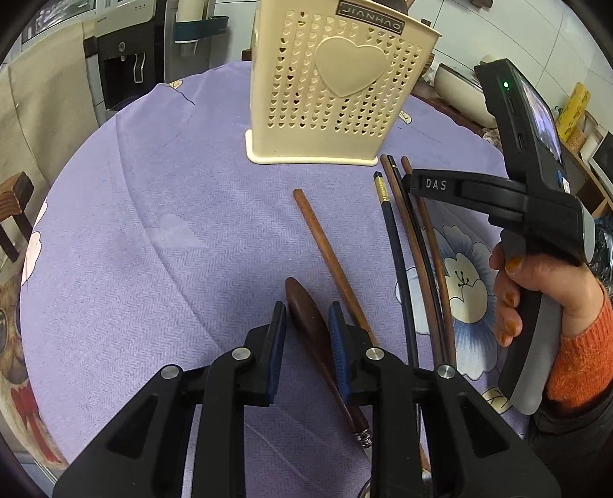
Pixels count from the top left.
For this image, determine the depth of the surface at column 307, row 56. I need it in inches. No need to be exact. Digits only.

5

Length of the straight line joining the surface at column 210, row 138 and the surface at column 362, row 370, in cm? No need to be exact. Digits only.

23

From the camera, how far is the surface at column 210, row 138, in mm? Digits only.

206

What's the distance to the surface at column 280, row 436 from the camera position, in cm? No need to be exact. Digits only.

9

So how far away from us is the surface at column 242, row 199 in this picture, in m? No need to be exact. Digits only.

0.17

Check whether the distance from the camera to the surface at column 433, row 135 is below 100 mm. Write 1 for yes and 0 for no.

0

